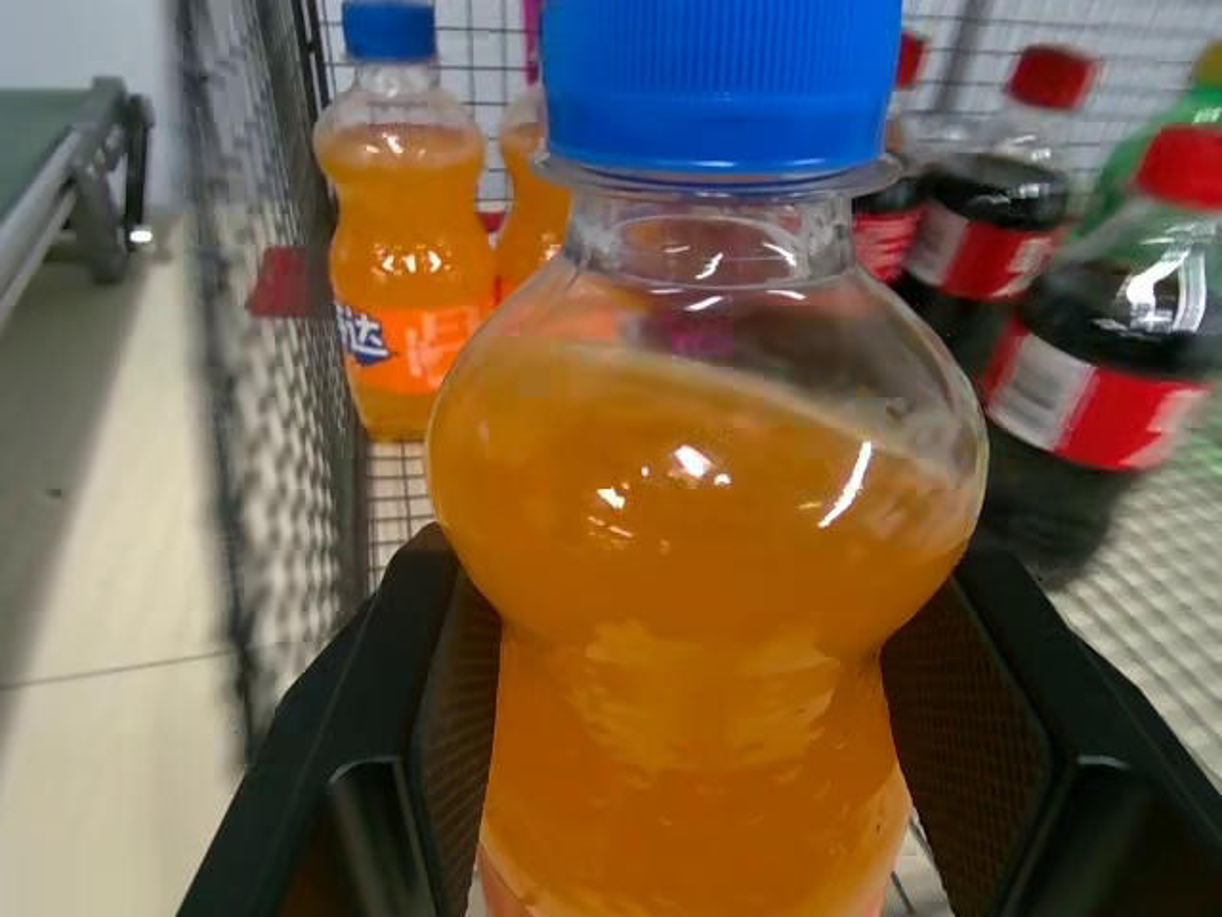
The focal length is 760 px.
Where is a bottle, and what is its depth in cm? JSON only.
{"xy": [707, 574], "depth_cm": 6.4}
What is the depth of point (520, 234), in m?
0.288
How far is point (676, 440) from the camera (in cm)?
6.5
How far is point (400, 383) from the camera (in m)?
0.293
